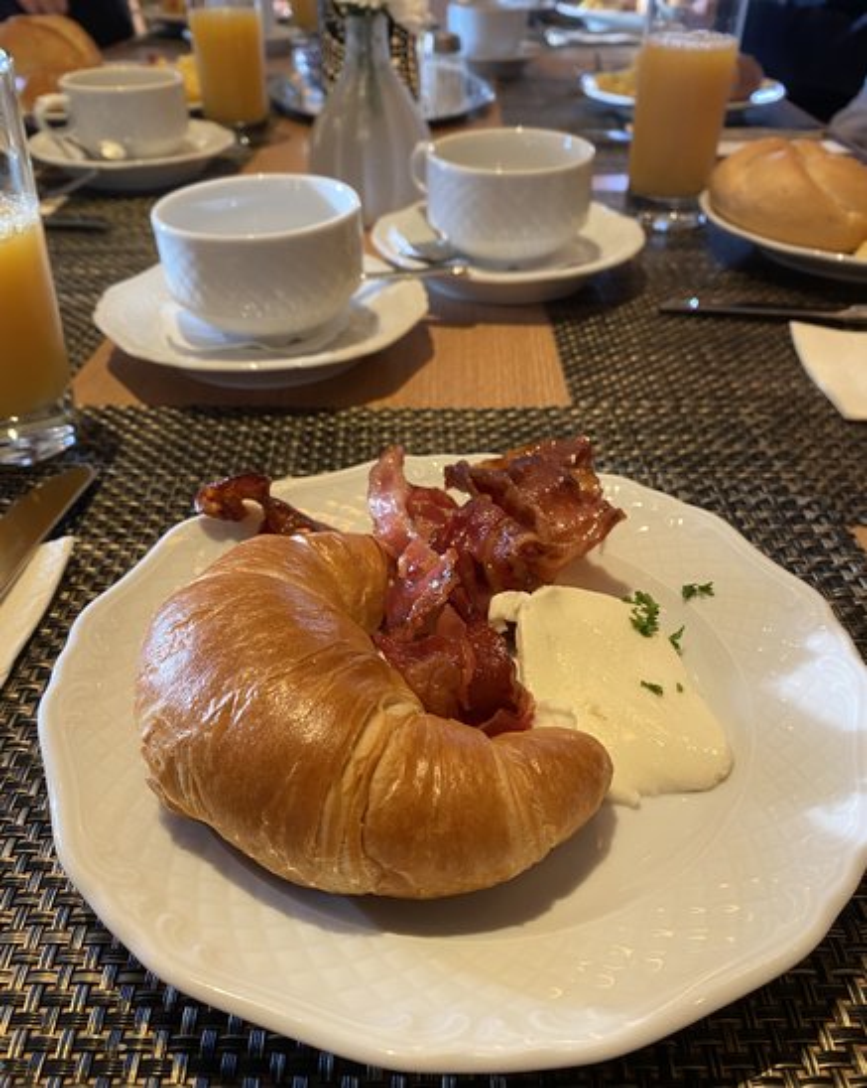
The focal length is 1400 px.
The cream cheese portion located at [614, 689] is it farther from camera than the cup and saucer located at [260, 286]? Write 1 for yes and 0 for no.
0

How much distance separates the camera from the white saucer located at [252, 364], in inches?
Approximately 23.8 inches

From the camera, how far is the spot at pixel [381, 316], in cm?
Approximately 65.7 centimeters

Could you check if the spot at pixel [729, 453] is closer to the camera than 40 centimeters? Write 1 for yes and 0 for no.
0

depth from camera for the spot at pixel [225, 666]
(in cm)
Approximately 38.6 centimeters

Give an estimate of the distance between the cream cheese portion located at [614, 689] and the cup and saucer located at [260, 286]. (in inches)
Approximately 10.2 inches

